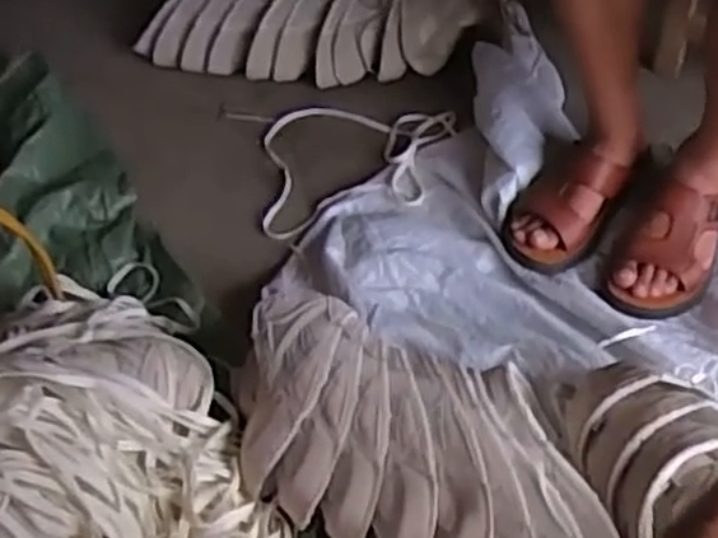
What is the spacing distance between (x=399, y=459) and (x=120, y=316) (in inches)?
18.72

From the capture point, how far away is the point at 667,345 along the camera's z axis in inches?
44.84

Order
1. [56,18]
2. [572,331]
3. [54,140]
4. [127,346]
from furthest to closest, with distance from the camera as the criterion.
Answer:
[56,18] → [54,140] → [572,331] → [127,346]

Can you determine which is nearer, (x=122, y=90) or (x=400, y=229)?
(x=400, y=229)

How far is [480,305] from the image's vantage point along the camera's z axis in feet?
4.155

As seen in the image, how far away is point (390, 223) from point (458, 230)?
0.109 meters

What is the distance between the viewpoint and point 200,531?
93.5 centimetres

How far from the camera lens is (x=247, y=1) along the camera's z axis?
5.747 feet

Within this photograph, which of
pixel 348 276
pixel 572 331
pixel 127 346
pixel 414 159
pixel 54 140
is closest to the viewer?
pixel 127 346

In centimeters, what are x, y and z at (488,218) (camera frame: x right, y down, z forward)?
(19.1, -7.5, 136.3)

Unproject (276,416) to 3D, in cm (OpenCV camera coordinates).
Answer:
(-8.5, 15.5, 101.1)

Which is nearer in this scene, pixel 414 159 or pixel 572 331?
pixel 572 331

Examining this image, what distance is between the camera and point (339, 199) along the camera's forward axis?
1.492m

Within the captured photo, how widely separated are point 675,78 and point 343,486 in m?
0.982

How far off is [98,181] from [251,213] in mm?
332

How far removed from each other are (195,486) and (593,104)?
0.711 meters

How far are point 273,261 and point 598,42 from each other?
60.1cm

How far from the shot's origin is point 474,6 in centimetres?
164.0

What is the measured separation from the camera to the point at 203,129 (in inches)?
67.31

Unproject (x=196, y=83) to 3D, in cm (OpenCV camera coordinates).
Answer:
(-31.2, -36.0, 181.6)

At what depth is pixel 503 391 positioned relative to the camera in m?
0.977

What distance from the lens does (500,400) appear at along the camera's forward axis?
97.2 cm

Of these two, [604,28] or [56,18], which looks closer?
[604,28]
